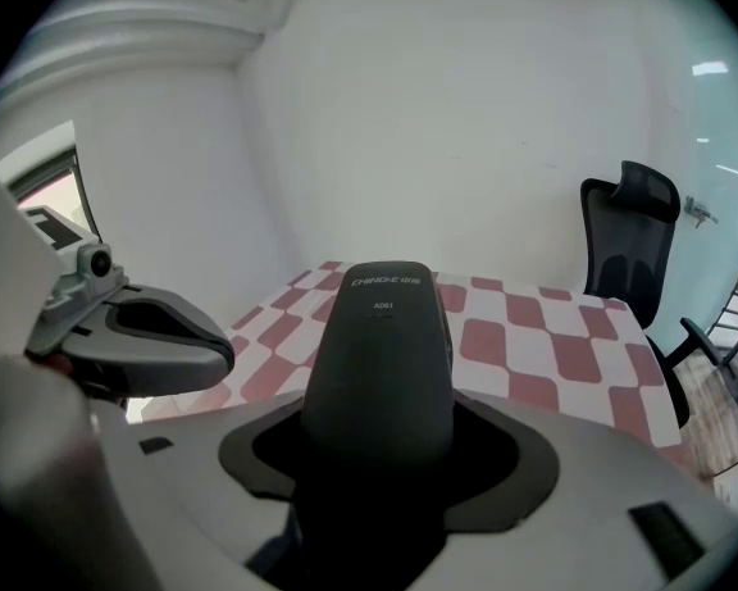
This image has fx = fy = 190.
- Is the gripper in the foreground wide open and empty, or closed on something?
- Closed on a black object
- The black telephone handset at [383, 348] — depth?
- 7.8 cm
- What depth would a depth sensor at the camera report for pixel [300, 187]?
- 107.4 cm
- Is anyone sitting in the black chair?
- No, it's empty
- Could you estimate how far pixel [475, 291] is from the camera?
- 34.1 cm
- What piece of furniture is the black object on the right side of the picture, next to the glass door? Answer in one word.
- Chair
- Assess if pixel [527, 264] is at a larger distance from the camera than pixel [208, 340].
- Yes
